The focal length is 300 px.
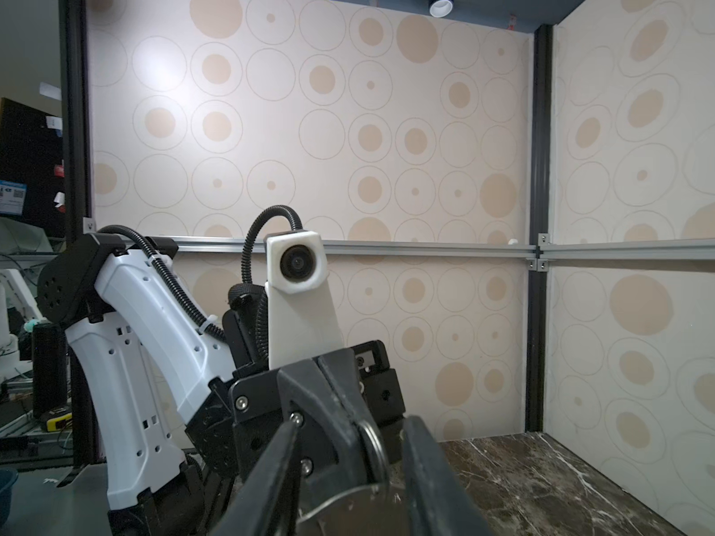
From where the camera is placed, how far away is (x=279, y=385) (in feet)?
0.546

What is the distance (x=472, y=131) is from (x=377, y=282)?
430 millimetres

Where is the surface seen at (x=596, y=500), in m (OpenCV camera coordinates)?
(0.422, 0.384, 0.540)

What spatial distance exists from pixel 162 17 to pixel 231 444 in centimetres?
77.8

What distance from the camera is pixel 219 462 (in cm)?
25.4

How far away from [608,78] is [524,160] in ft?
0.691

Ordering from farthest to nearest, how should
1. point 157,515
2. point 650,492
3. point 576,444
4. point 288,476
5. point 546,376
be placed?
point 546,376 > point 576,444 > point 650,492 > point 157,515 > point 288,476

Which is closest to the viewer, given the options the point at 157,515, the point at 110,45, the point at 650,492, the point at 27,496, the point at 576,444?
the point at 157,515

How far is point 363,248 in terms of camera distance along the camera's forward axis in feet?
2.232

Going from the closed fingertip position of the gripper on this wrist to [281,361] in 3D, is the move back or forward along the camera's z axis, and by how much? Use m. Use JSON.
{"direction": "forward", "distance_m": 0.093}

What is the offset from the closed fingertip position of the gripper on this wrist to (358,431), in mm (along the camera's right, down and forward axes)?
(3, 7, 17)

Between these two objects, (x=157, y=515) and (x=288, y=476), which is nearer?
(x=288, y=476)

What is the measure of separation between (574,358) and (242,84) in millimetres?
942

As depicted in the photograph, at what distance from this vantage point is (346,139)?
0.693 metres

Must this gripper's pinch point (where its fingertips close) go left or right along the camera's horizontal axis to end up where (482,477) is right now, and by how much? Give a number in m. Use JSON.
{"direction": "right", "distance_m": 0.242}

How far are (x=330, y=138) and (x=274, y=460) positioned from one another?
69.4 cm

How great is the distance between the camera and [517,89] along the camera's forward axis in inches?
30.61

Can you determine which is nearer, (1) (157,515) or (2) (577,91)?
(1) (157,515)

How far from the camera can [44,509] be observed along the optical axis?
1.552 feet

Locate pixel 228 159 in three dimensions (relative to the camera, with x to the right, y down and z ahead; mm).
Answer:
(-281, -221, 644)

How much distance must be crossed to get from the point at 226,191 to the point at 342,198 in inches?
10.08

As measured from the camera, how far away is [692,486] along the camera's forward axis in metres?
0.495

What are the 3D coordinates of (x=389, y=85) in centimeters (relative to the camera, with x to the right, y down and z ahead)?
(7.5, -40.7, 70.8)

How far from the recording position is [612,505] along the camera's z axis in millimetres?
530

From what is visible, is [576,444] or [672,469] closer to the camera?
[672,469]

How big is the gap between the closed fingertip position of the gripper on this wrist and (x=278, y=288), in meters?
0.101

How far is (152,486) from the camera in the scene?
1.038ft
